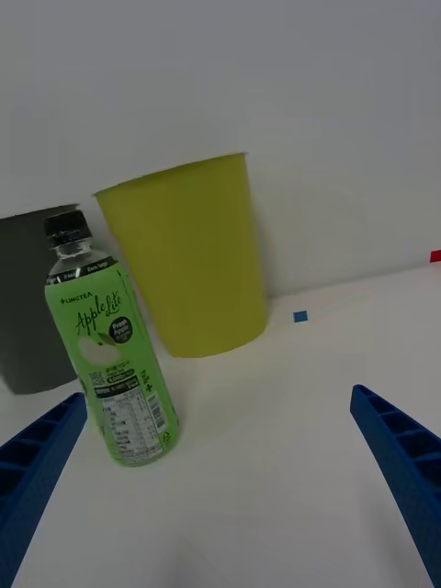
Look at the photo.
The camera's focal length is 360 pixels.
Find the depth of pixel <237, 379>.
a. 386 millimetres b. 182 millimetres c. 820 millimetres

a. 386 millimetres

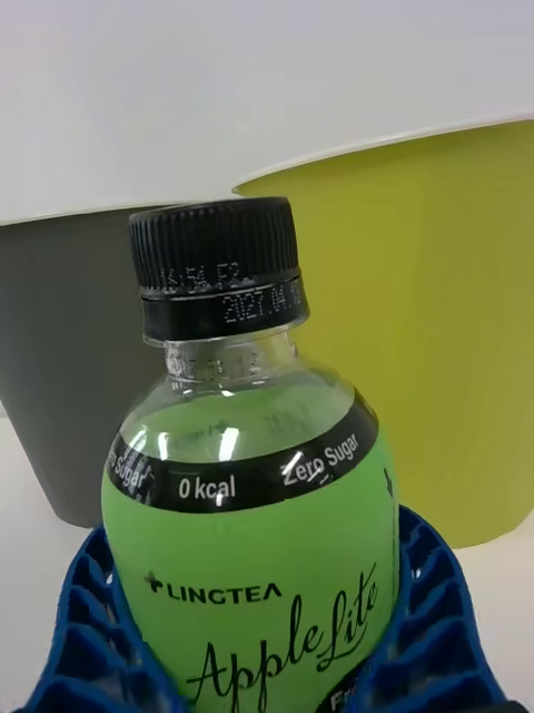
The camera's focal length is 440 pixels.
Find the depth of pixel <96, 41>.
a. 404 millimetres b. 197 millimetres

a. 404 millimetres

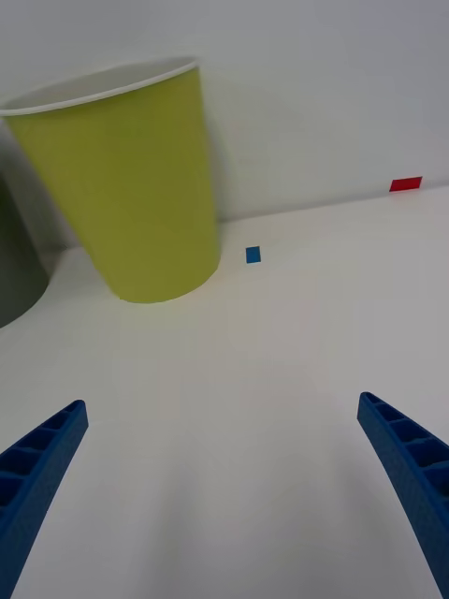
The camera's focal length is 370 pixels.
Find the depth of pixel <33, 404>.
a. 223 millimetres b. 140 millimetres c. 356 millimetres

c. 356 millimetres

